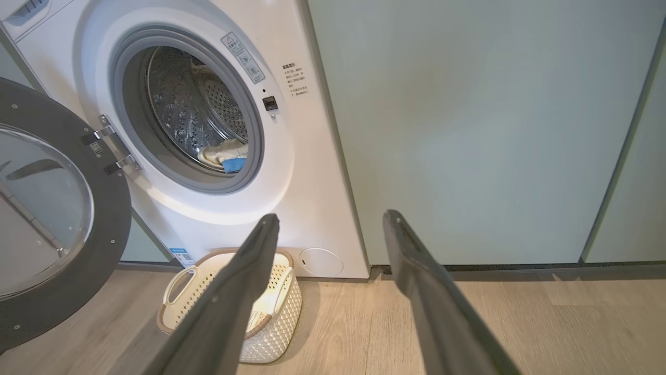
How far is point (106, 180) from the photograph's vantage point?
50.6cm

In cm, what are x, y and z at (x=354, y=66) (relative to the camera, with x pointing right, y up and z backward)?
(3.1, 16.6, -34.9)

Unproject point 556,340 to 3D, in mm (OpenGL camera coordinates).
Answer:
(411, -282, -439)

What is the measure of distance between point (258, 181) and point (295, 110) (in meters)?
0.20

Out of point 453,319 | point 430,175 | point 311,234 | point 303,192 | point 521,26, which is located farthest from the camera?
point 311,234

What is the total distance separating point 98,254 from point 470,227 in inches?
28.75

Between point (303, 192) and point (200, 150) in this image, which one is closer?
point (303, 192)

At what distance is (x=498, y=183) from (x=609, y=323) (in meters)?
0.36

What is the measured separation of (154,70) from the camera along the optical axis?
1.726ft

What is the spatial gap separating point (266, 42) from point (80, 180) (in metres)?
0.43

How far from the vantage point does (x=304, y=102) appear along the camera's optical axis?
0.39 metres

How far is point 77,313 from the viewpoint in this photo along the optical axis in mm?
843

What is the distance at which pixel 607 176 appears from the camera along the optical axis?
366 millimetres

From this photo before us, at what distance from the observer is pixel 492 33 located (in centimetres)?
29.7

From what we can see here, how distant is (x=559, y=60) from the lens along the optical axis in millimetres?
298

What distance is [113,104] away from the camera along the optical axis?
0.49 m

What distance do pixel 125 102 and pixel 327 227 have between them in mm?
472

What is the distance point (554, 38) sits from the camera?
28.7cm

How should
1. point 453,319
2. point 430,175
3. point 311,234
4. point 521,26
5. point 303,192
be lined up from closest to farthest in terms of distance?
point 453,319 → point 521,26 → point 430,175 → point 303,192 → point 311,234

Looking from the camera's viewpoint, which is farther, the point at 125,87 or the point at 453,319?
the point at 125,87

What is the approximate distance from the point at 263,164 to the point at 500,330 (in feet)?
1.85

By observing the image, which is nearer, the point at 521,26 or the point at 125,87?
the point at 521,26

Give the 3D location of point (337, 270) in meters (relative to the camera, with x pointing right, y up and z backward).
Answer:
(0.015, -0.205, -0.620)
